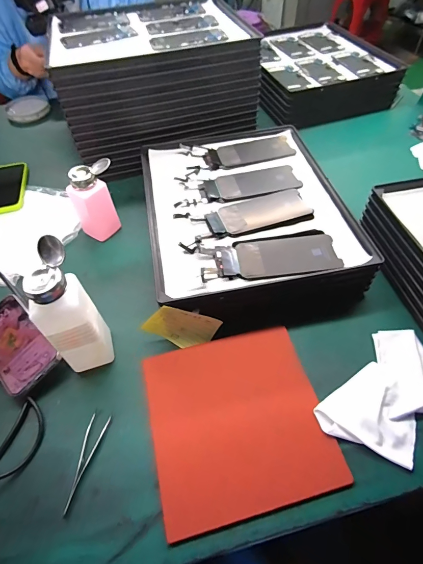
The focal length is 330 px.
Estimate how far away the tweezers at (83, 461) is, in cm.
37.5
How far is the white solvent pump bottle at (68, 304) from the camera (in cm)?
39.1
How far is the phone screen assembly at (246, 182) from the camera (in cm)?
57.3
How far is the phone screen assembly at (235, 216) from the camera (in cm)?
52.2
